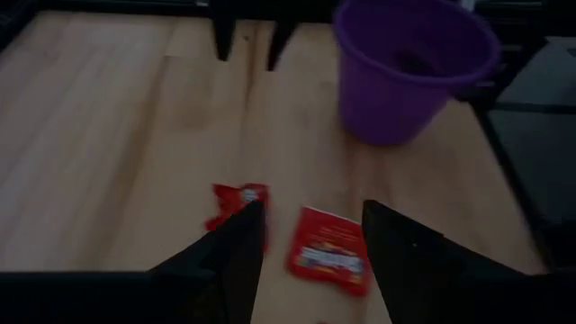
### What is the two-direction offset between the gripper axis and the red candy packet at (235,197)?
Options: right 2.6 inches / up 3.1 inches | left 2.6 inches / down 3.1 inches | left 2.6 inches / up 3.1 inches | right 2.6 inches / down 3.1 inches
left 2.6 inches / down 3.1 inches

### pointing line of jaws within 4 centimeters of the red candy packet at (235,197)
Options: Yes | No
No

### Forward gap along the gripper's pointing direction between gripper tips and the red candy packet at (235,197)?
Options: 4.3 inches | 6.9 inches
6.9 inches

